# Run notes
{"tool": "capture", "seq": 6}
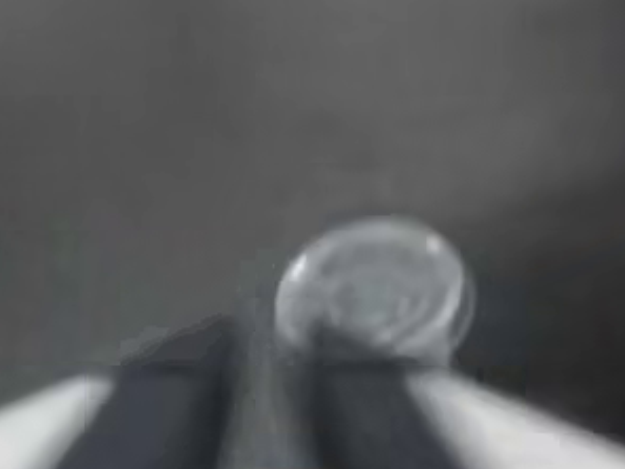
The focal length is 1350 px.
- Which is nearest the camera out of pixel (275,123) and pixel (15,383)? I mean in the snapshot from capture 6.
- Of pixel (15,383) and pixel (275,123), the one nearer the lens is pixel (15,383).
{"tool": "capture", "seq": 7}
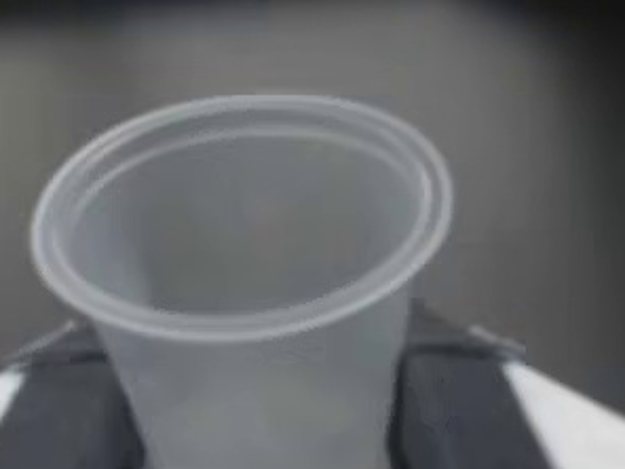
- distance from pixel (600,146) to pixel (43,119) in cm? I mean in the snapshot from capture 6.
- Taking depth into account, pixel (600,146) and pixel (43,119) are 18.9 cm apart.
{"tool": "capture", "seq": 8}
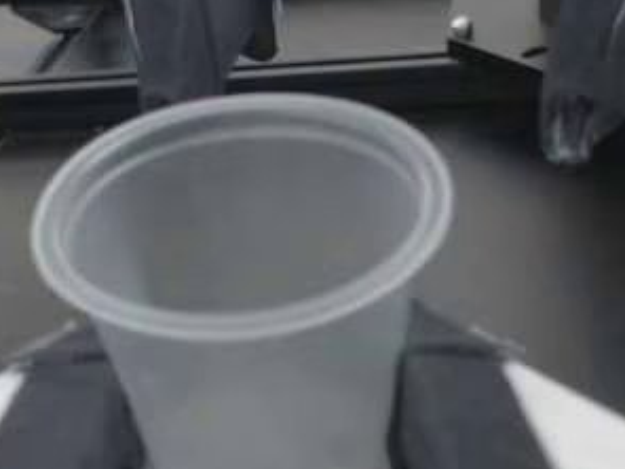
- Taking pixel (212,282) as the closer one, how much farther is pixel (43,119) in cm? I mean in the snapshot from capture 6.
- Along the optical axis, pixel (43,119) lies beyond pixel (212,282) by 8.5 cm.
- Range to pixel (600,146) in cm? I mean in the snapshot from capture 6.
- Looking through the camera, pixel (600,146) is about 38.6 cm away.
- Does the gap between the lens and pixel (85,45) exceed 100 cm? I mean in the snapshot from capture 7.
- No
